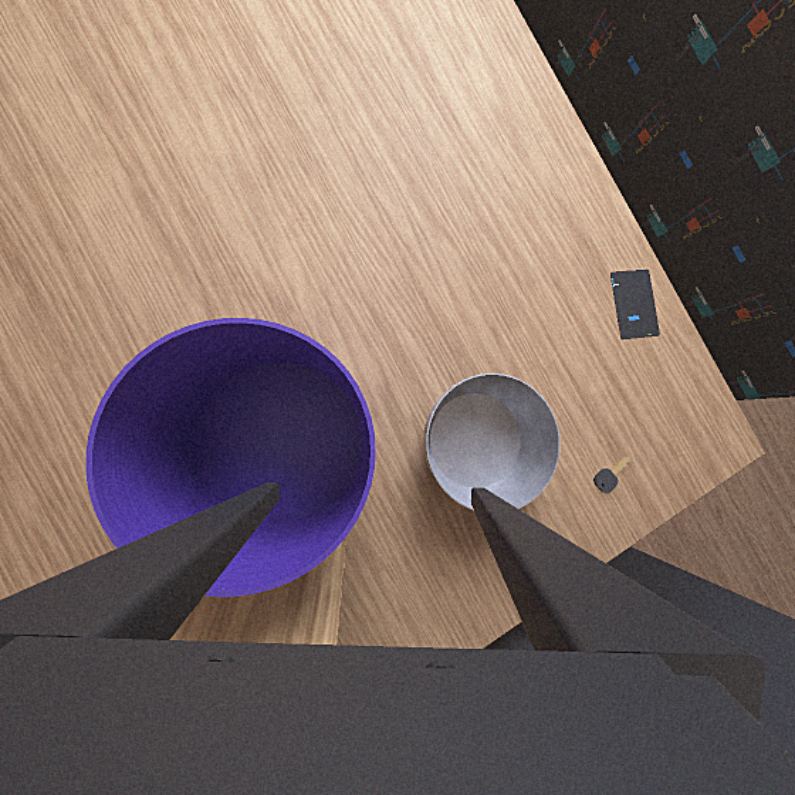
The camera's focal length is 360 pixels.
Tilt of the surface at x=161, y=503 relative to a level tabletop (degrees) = 89°
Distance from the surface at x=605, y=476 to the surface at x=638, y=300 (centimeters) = 22 cm
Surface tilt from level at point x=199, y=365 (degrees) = 89°
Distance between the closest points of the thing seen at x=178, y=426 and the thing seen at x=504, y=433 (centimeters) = 5 cm
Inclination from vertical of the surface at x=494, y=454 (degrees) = 90°
